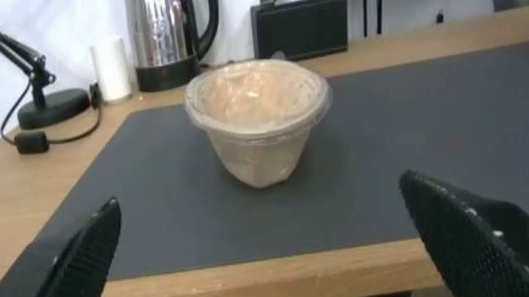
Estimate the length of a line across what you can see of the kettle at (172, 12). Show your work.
Physical span ≈ 20.0 cm
Opposite edges: (127, 17), (218, 8)
Span in pixels = √((218 − 127)² + (17 − 8)²) = 91 px
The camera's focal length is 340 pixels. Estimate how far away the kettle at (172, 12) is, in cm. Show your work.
Distance = focal length × physical span ÷ span in pixels = 340 × 20.0 ÷ 91 = 74.7 cm
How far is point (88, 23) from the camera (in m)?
0.846
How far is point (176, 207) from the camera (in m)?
0.332
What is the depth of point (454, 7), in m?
2.552
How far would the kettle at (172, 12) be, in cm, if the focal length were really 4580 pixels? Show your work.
Distance = focal length × physical span ÷ span in pixels = 4580 × 20.0 ÷ 91 = 1006.6 cm
